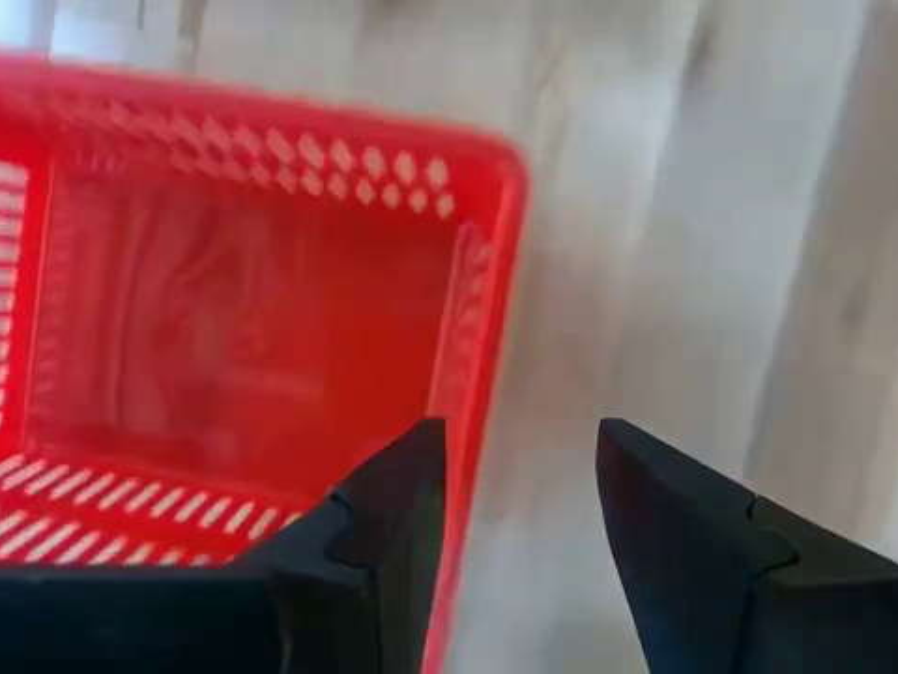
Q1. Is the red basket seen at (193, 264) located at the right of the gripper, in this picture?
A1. Nope

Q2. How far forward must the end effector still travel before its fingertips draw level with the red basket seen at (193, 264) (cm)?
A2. Approx. 7.8 cm

